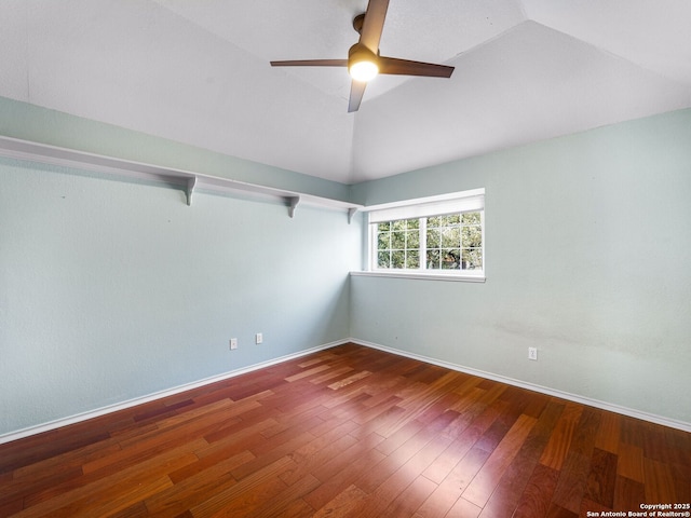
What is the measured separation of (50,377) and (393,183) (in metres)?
3.79

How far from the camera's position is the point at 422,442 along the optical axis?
2002mm

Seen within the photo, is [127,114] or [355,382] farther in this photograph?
[355,382]

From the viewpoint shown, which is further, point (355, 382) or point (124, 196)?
point (355, 382)

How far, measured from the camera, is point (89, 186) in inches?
90.0

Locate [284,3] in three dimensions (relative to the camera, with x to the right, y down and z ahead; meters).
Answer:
(-0.38, -1.58, 1.82)

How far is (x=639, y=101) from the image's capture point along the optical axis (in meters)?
2.20

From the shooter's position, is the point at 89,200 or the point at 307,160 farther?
the point at 307,160

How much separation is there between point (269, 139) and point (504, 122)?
89.2 inches

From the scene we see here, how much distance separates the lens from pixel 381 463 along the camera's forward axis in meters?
1.80

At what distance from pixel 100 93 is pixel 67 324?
1725 mm

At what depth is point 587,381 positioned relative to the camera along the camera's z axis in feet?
8.23

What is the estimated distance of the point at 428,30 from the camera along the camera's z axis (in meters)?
1.99

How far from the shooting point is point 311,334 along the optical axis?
384 cm

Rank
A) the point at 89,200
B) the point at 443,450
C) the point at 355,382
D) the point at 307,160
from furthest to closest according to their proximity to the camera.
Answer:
the point at 307,160
the point at 355,382
the point at 89,200
the point at 443,450

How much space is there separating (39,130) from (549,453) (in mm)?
4098

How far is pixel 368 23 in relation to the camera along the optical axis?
53.6 inches

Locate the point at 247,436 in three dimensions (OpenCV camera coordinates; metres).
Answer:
(-0.68, 1.24, 2.06)

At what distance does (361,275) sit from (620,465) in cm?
301

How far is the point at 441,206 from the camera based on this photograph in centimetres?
370

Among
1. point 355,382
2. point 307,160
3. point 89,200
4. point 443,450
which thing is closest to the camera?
point 443,450

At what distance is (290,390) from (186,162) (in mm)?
2365

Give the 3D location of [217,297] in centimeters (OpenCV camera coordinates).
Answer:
(-129, 39, 298)
